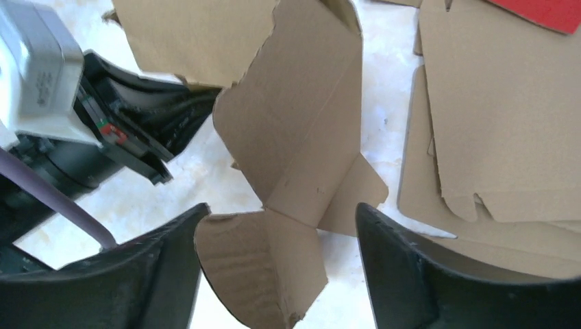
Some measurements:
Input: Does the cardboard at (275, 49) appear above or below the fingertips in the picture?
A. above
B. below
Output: A.
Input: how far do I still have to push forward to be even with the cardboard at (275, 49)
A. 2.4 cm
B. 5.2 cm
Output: A.
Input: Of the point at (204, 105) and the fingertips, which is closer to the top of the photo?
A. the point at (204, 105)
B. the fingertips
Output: A.
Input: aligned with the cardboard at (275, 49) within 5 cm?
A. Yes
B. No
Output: B.
